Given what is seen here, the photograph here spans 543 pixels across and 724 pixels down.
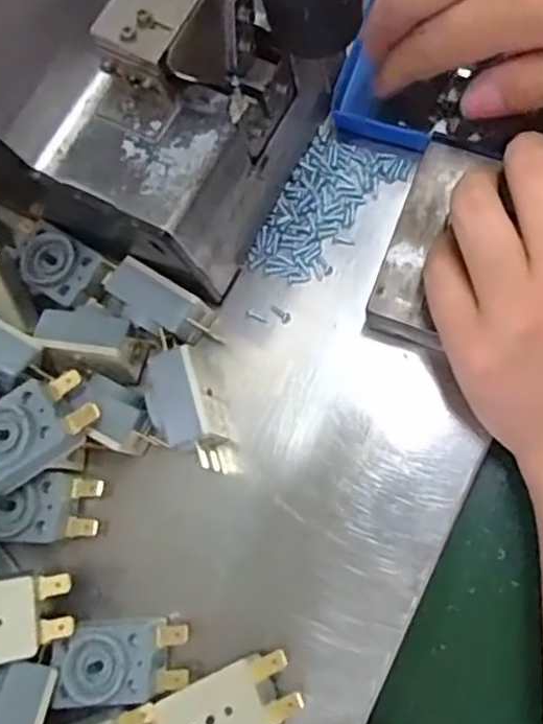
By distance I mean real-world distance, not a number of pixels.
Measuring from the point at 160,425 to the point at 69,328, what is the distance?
0.055 m

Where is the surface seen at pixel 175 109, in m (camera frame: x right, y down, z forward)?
(-0.031, -0.087, 0.242)

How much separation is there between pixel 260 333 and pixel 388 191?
8.6 cm

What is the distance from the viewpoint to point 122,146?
0.242 metres

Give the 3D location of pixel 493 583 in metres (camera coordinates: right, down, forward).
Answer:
(0.094, 0.091, 0.288)

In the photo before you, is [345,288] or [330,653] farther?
[345,288]

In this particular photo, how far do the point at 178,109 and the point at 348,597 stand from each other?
0.191m

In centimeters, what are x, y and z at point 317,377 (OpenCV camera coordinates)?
(2.1, 0.6, 29.5)

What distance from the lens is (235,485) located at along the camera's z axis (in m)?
0.294

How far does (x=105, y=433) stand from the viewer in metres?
0.277

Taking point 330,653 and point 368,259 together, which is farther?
point 368,259

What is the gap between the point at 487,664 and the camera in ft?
0.935

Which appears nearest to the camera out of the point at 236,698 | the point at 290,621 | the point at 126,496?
the point at 236,698

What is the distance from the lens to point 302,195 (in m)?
0.310

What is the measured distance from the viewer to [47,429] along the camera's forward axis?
0.265m

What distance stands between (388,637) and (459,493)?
0.199 feet

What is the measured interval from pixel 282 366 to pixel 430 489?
0.261 feet

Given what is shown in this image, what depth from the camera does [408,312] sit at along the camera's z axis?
0.266 meters

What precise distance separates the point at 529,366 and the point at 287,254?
0.400 ft

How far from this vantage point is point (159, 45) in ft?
0.728

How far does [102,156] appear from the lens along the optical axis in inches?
9.54

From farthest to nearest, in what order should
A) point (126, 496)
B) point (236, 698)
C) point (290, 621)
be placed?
point (126, 496) > point (290, 621) > point (236, 698)

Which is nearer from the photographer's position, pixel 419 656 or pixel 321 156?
pixel 419 656
